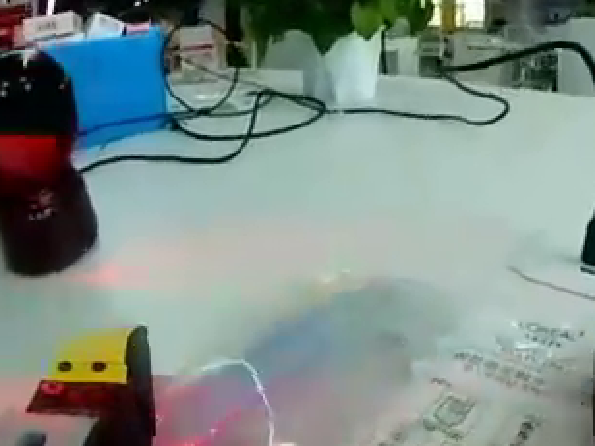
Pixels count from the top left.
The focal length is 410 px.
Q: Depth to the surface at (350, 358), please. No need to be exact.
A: 15 centimeters
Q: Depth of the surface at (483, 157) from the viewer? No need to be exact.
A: 36 centimeters
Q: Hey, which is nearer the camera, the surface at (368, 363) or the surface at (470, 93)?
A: the surface at (368, 363)
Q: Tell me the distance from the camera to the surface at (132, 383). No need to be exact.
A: 9 centimeters
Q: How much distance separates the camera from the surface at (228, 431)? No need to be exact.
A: 13 centimeters
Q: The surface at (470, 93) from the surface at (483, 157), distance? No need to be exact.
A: 39 centimeters
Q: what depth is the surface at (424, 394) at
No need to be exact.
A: 12 centimeters
